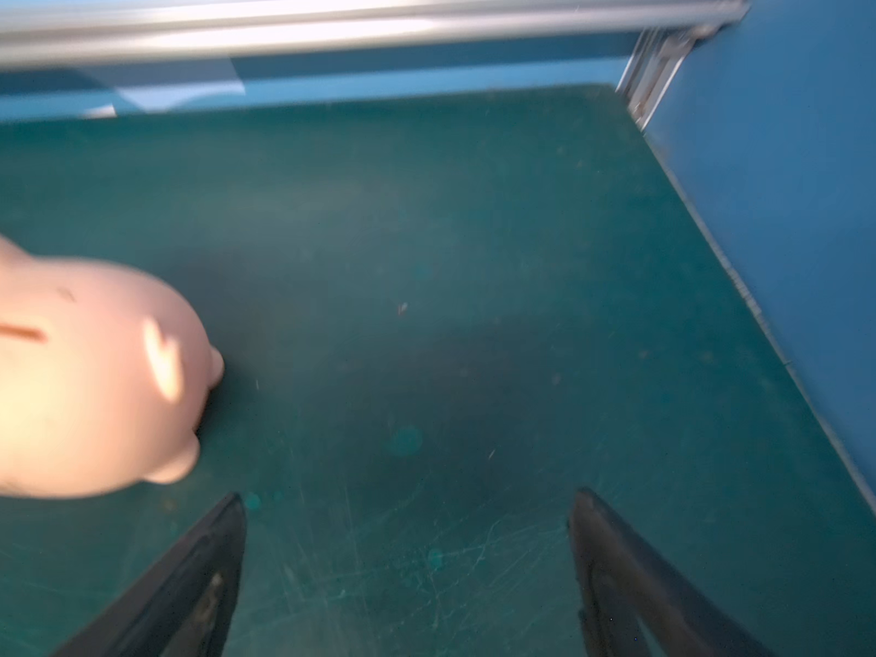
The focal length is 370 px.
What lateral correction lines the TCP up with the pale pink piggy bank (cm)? left 13
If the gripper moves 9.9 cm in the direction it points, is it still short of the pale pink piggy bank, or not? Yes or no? no
